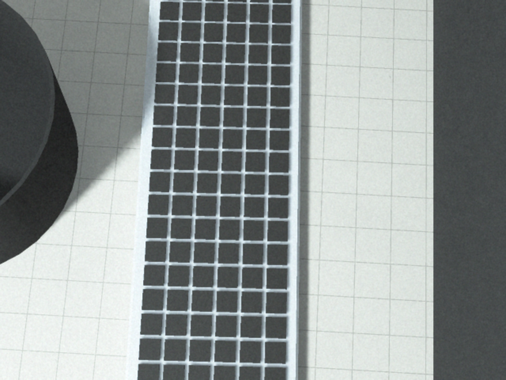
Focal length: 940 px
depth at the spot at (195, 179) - 29.6in.
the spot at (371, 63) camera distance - 31.4in.
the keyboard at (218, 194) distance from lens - 29.4in.
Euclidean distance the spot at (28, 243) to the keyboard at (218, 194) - 6.1in.
